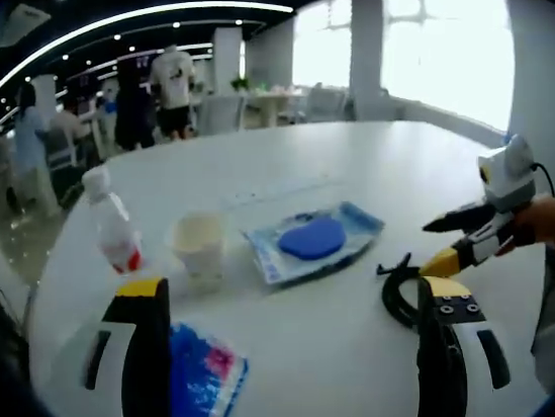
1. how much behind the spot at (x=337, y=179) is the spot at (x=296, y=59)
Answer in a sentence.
That's about 3.06 m.
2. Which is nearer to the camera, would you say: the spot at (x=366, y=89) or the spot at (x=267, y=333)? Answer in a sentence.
The spot at (x=267, y=333) is the nearer one.
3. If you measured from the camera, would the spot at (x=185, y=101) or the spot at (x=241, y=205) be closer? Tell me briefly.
the spot at (x=241, y=205)
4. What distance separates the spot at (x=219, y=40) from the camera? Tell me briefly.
3.98 m, roughly.
